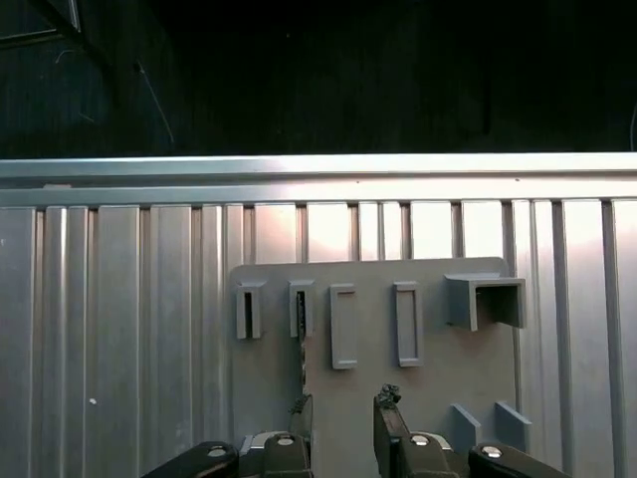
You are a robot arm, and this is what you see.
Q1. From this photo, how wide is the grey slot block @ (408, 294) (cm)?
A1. 1.8 cm.

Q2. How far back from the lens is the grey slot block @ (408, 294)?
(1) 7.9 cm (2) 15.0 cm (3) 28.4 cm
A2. (3) 28.4 cm

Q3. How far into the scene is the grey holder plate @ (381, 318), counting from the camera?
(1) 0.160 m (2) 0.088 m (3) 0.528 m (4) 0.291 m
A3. (4) 0.291 m

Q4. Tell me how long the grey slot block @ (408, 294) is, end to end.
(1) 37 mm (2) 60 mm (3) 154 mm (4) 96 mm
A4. (2) 60 mm

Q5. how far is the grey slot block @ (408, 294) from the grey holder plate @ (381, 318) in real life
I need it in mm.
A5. 27 mm.

